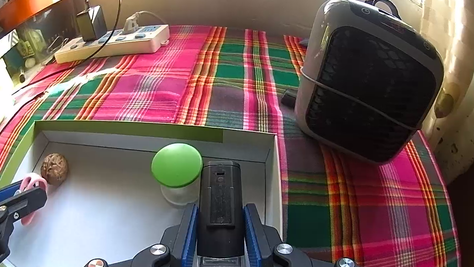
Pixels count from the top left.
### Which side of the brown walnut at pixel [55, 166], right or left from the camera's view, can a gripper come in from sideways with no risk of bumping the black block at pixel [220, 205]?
Left.

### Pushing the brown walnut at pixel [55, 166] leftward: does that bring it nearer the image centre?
No.

